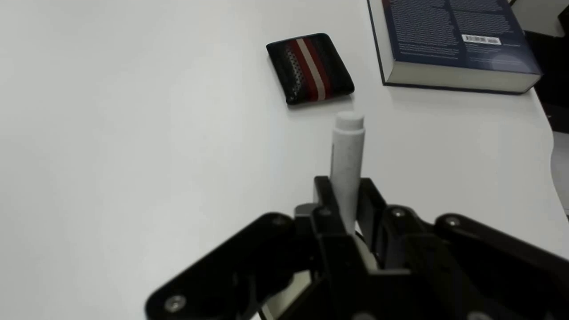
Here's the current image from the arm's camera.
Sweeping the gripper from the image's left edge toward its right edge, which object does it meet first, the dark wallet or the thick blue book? the dark wallet
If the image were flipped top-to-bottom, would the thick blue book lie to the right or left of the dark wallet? right
